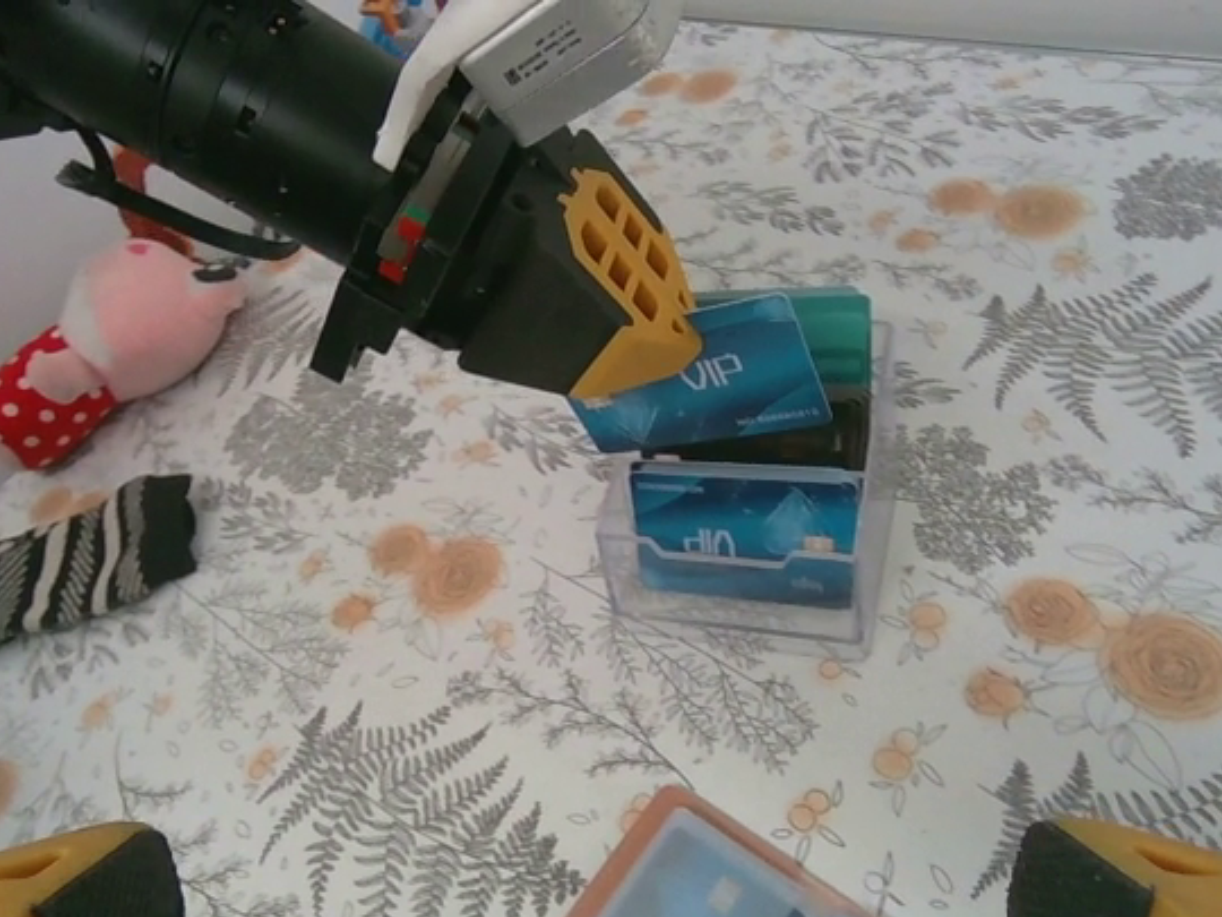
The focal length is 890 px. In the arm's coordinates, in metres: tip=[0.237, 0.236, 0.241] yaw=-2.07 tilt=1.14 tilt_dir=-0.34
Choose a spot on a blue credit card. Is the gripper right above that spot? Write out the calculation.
Blue credit card: pixel (713, 386)
Going straight down, the gripper lands: below the picture
Offset right in the picture: about 0.005 m
Offset up in the picture: about 0.184 m
Picture right, in the arm's axes = (cos(yaw), sin(yaw)) = (cos(-2.07), sin(-2.07)) = (-0.479, -0.878)
Picture up, in the arm's axes = (-sin(yaw), cos(yaw)) = (0.878, -0.479)
Move = offset right * picture right + offset up * picture up = 0.005 * (-0.479, -0.878) + 0.184 * (0.878, -0.479) = (0.159, -0.093) m
Target = tip + move = (0.237, 0.236) + (0.159, -0.093) = (0.396, 0.143) m
Length of the move = sqrt(0.159^2 + (-0.093)^2) = 0.184 m
Lined up (within 0.02 m)? 0.184 >= 0.02, so no
